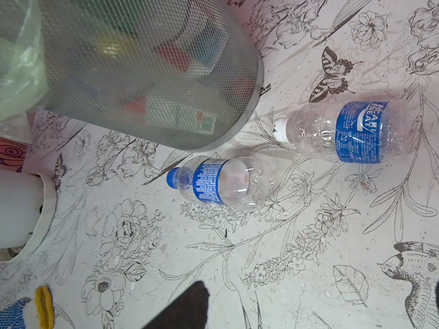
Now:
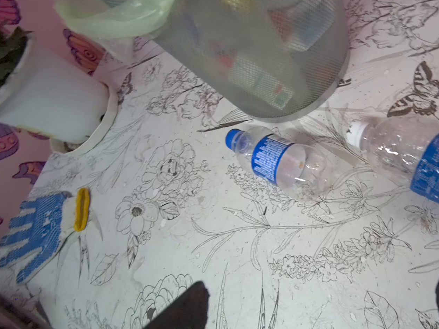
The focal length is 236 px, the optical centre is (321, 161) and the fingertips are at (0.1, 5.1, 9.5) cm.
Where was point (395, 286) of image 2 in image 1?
[356, 250]
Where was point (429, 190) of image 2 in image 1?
[352, 154]
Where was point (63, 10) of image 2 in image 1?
out of view
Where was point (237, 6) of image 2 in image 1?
[115, 53]
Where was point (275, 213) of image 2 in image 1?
[235, 232]
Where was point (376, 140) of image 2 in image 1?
[298, 129]
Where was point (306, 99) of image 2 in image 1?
[233, 116]
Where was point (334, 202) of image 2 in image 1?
[285, 199]
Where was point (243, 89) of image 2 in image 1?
[166, 128]
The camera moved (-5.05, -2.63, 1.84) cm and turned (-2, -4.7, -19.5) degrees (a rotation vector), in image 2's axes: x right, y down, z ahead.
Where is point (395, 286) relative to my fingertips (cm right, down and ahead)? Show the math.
Match in image 1: (356, 250)
Lens distortion: small
Corrected for the turn = (356, 250) rotated by (2, 4.7, 19.5) degrees = (345, 251)
Shift in x = 345 − 395 = -50 px
Pixels from centre = 345 − 321 = 24 px
Depth = (focal length × move right − pixels from centre × move ahead) ÷ shift = (236 × (-5.05) − 24 × 1.84) ÷ (-50) = (-1191.8 − 44.16) ÷ (-50) = -1235.96 ÷ (-50) = 24.7 cm
Right of the camera ≈ 7.7 cm
Down from the camera ≈ 12.2 cm
Offset = (right, down, depth) − fingertips = (7.7, 12.2, 24.7) − (0.1, 5.1, 9.5) = (7.6, 7.1, 15.2) cm
Would the fingertips close on that exact spot? no
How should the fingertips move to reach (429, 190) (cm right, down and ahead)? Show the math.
Match in image 1: (352, 154)
Lens distortion: small
Corrected for the turn = (352, 154) rotated by (2, 4.7, 19.5) degrees = (374, 160)
Shift in x = 374 − 429 = -55 px
Pixels from centre = 374 − 321 = 53 px
Depth = (focal length × move right − pixels from centre × move ahead) ÷ shift = (236 × (-5.05) − 53 × 1.84) ÷ (-55) = (-1191.8 − 97.52) ÷ (-55) = -1289.32 ÷ (-55) = 23.4 cm
Right of the camera ≈ 10.8 cm
Down from the camera ≈ 2.7 cm
Offset = (right, down, depth) − fingertips = (10.8, 2.7, 23.4) − (0.1, 5.1, 9.5) = (10.7, -2.4, 13.9) cm
Would the fingertips close on that exact spot? no
